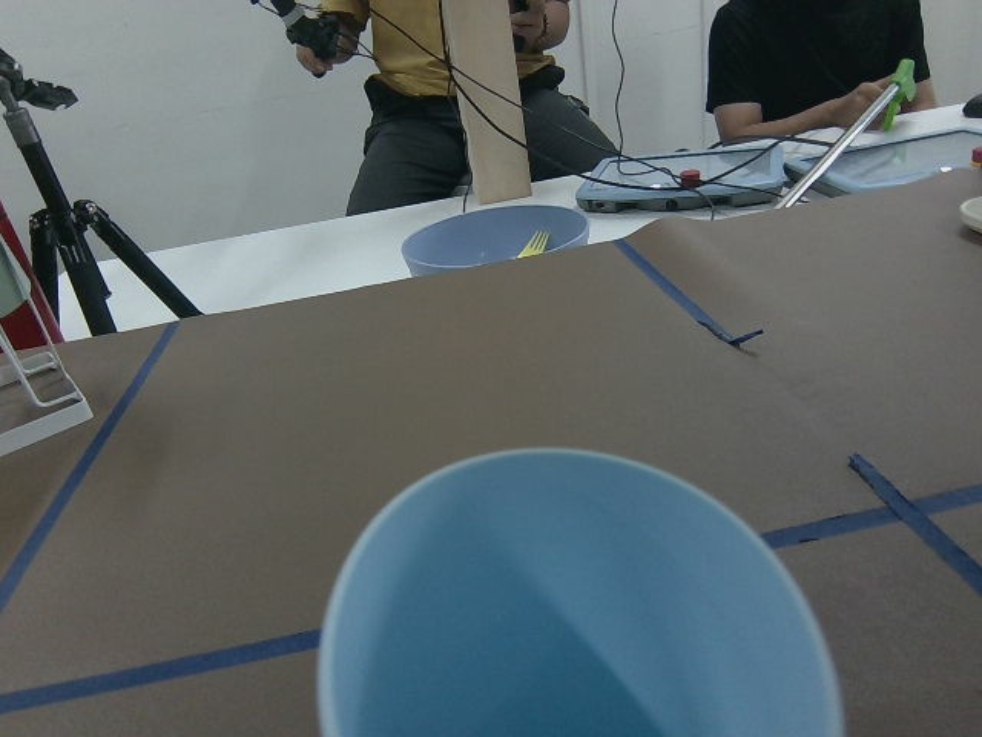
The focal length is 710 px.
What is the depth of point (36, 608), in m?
0.32
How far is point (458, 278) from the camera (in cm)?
62.0
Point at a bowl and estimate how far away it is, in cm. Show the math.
Location: (482, 237)
Edges: (402, 252), (584, 217)
Apparent size = sqrt((584 - 402)^2 + (252 - 217)^2) = 185 px
Physical size: about 19.5 cm
Depth = focal length * physical size / apparent size = 710 * 19.5 / 185 = 74.8 cm
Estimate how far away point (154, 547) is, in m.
0.35
